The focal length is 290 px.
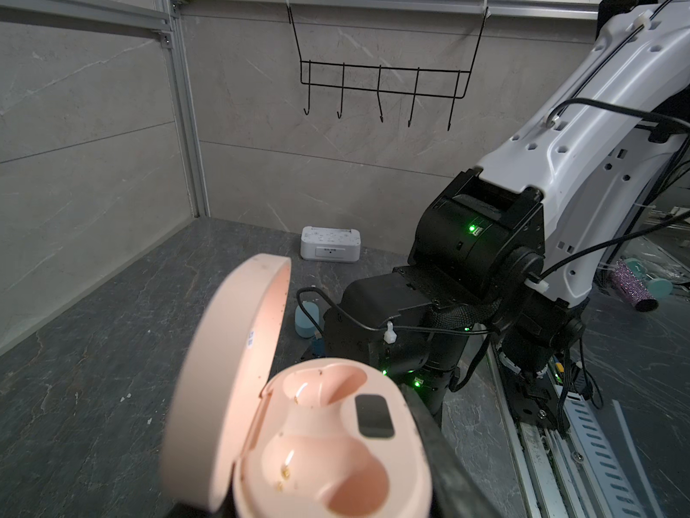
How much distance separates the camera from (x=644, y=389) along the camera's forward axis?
47.4cm

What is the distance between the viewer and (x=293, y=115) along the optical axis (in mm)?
682

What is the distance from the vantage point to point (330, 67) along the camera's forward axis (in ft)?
2.023

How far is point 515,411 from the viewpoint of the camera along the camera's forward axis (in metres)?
0.413

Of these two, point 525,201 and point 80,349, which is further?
point 80,349

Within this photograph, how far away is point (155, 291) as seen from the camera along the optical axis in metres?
0.538

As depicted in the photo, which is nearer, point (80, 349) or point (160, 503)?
point (160, 503)

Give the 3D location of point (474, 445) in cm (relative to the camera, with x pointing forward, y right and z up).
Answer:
(38.0, 16.2, -22.0)

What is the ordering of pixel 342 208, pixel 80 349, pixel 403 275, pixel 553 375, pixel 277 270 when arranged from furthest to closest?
pixel 342 208 → pixel 553 375 → pixel 80 349 → pixel 403 275 → pixel 277 270

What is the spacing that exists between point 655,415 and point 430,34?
693 millimetres

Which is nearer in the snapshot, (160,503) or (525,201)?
(525,201)

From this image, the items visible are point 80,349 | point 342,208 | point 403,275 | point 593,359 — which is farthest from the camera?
point 342,208

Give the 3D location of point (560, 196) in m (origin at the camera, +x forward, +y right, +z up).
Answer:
(0.205, 0.150, 0.041)

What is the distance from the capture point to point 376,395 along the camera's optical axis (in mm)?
80

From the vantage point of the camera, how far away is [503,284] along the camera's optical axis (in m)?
0.201

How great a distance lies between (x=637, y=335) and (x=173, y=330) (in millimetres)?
841

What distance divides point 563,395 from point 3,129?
2.867ft

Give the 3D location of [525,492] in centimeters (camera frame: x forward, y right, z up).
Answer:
(34.5, 20.4, -24.7)

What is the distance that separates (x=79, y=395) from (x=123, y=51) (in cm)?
57.8

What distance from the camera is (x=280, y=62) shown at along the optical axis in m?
0.629

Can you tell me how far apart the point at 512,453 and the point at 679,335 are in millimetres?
484

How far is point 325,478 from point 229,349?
0.032 m

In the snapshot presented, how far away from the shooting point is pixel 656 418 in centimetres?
43.6
